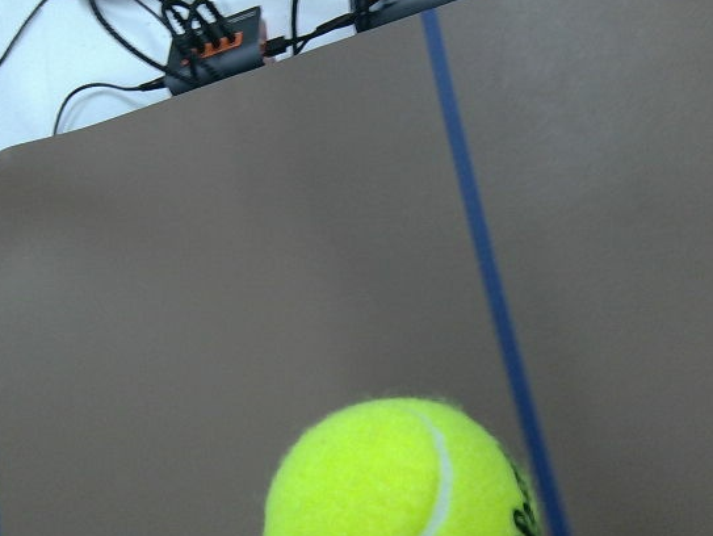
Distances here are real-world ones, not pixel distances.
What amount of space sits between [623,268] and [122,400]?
33.0 centimetres

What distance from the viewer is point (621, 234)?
0.334 metres

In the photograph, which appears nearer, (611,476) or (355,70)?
(611,476)

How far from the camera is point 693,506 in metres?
0.310

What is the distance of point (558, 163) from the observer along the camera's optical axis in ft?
1.140

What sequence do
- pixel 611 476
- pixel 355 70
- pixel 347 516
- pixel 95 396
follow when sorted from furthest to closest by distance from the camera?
pixel 95 396 → pixel 355 70 → pixel 611 476 → pixel 347 516

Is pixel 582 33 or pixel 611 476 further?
pixel 582 33

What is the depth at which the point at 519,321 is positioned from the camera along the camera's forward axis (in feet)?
1.131

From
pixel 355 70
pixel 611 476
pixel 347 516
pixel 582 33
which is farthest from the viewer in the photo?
pixel 355 70

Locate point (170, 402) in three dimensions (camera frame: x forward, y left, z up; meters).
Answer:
(0.406, 0.125, -0.090)

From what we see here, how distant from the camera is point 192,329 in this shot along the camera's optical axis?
407 millimetres

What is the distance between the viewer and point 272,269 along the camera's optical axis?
394mm

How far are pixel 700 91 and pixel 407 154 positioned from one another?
16.4 cm

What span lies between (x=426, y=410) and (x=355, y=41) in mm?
309

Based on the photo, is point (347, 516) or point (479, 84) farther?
point (479, 84)

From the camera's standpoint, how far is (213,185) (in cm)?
41.3

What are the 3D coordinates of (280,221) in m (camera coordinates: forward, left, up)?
(0.396, 0.050, 0.031)

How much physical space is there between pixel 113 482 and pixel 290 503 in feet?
1.075

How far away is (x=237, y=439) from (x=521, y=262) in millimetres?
209

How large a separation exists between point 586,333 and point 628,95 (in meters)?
0.135

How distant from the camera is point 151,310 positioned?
41.8 centimetres

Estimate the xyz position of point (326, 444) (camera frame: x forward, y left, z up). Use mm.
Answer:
(142, 7, -41)

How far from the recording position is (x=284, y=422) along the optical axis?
38.0cm
